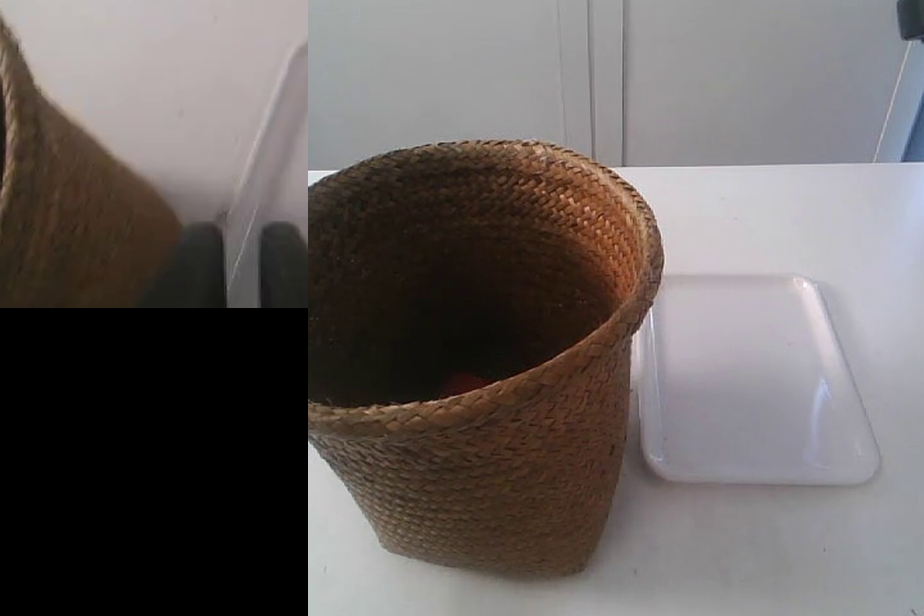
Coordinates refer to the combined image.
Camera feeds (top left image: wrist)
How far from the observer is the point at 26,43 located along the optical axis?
623 mm

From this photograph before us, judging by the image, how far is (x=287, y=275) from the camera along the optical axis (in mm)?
100

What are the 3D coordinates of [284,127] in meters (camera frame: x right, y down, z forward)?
(0.095, -0.019, 0.509)

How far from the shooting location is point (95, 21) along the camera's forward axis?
1.990 ft

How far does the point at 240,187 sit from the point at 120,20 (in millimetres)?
191

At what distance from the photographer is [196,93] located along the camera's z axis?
54.5 cm

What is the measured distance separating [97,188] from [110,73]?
262 millimetres

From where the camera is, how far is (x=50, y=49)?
0.612m

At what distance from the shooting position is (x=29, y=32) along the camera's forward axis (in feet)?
2.057

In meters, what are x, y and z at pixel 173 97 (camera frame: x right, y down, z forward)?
(0.015, -0.044, 0.551)

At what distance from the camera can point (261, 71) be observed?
0.533 metres

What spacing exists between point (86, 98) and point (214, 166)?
0.424 ft

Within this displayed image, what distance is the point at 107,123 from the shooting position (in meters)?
0.563

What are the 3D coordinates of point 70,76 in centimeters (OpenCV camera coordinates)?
(-6.9, -6.5, 59.3)

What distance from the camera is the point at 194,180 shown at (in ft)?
1.697

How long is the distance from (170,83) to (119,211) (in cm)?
22.3
